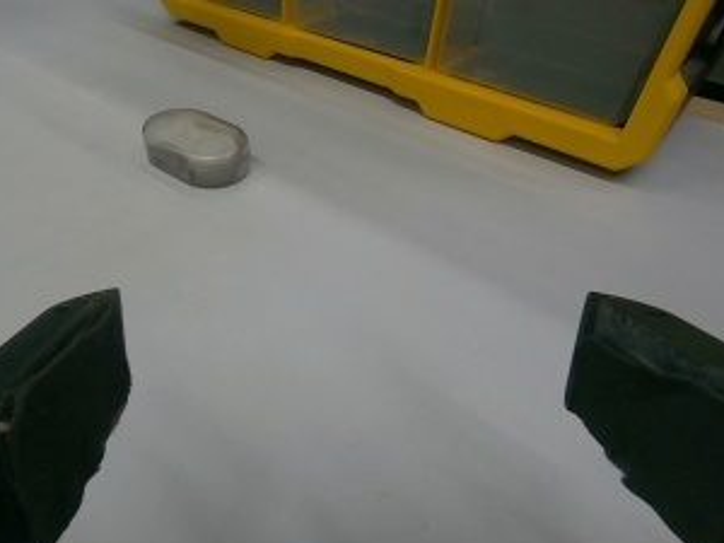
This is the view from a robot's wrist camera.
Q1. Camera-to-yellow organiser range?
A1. around 30 centimeters

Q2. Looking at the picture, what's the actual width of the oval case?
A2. around 6 centimeters

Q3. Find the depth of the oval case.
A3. around 27 centimeters

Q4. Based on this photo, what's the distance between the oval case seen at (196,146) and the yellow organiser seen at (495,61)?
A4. around 18 centimeters

